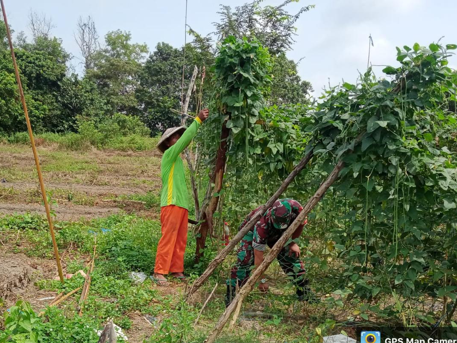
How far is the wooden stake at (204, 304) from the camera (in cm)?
290.8
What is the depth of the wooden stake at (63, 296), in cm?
346.7
